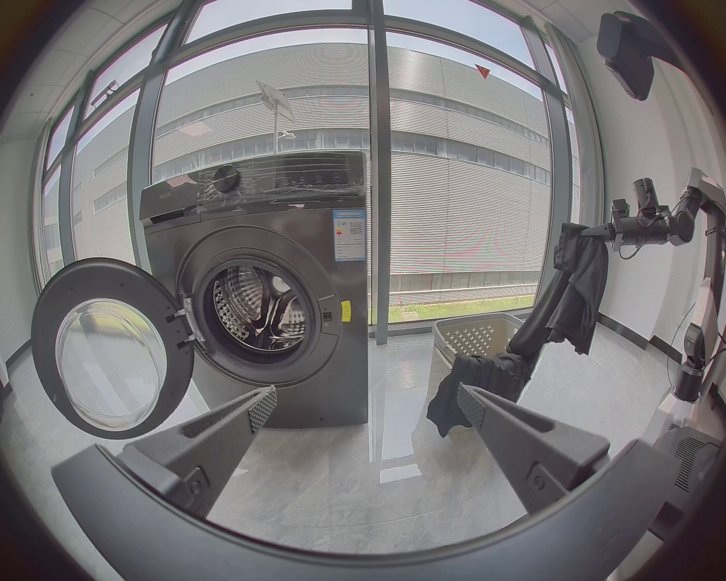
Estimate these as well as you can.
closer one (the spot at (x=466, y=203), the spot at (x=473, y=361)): spot at (x=473, y=361)
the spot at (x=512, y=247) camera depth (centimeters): 118.3
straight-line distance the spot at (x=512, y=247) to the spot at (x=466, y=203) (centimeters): 53.0
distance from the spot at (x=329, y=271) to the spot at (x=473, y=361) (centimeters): 41.8
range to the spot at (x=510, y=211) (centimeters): 108.4
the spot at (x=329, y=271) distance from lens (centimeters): 42.4
